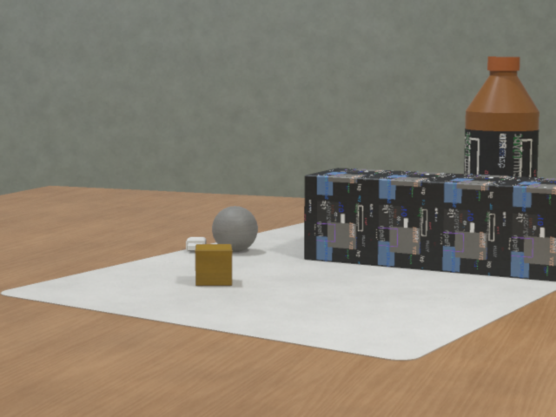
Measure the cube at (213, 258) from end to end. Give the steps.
Actual span ~ 3.0 cm
Endpoints: (213, 244), (213, 285)
Span in the image = 285 - 244 = 41 px
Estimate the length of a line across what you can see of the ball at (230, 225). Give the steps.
Actual span ~ 3.8 cm
Endpoints: (216, 218), (255, 238)
Span in the image = sqrt((255 - 216)**2 + (238 - 218)**2) = 44 px
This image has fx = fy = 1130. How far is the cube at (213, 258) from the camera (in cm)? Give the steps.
Distance = focal length * actual span / span in the image = 1130 * 3.0 / 41 = 82.7 cm
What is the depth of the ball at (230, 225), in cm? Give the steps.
Distance = focal length * actual span / span in the image = 1130 * 3.8 / 44 = 97.6 cm
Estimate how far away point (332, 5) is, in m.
4.326
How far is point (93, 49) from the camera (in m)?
4.381
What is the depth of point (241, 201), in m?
1.334
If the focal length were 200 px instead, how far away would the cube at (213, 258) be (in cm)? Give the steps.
Distance = focal length * actual span / span in the image = 200 * 3.0 / 41 = 14.6 cm
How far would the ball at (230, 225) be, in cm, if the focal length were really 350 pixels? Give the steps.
Distance = focal length * actual span / span in the image = 350 * 3.8 / 44 = 30.2 cm
